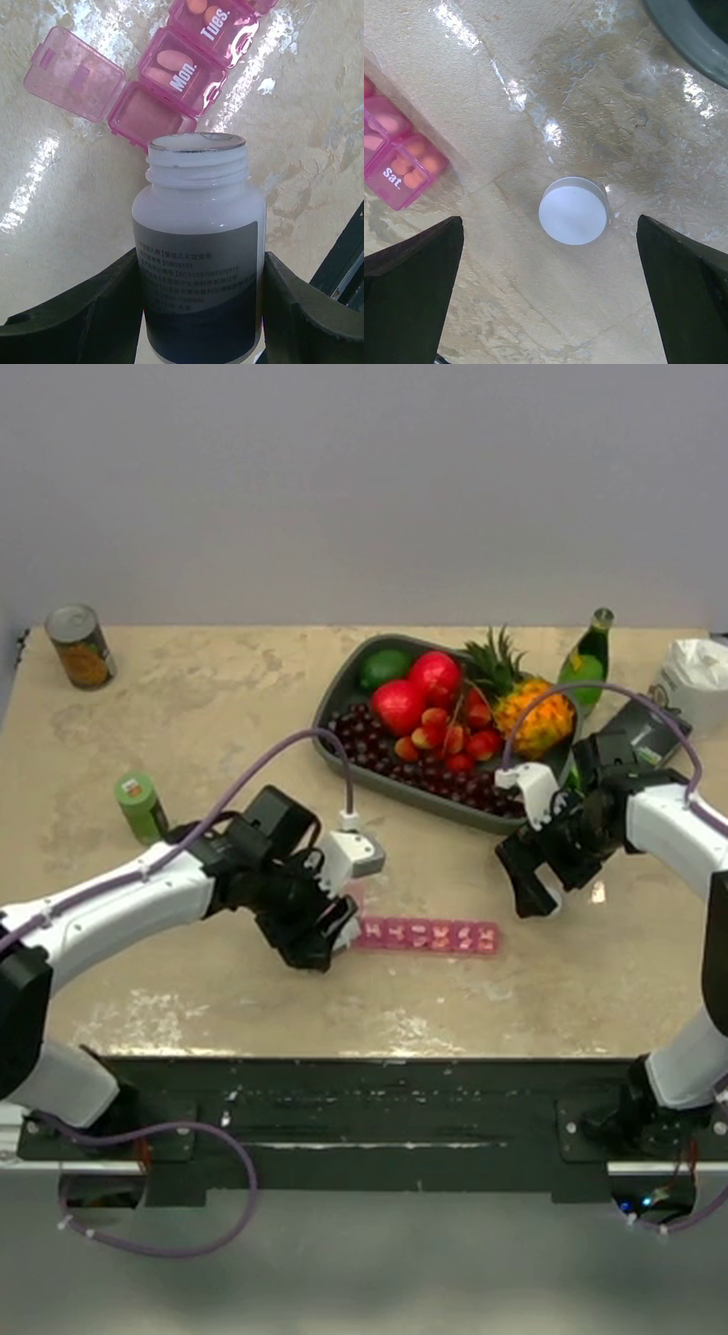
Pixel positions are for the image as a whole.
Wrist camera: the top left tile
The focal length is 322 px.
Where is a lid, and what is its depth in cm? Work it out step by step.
Position in the image: (76, 73)
Opposite edges: (35, 52), (114, 103)
Span in pixels = sqrt((114 - 35)^2 + (103 - 52)^2) = 94 px
Real span: about 3.9 cm
Depth = focal length * real span / span in pixels = 322 * 3.9 / 94 = 13.4 cm
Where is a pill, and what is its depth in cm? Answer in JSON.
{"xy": [173, 62], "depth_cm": 15.2}
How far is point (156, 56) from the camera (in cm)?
15.1
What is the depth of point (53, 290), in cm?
19.5
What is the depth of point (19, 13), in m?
0.149
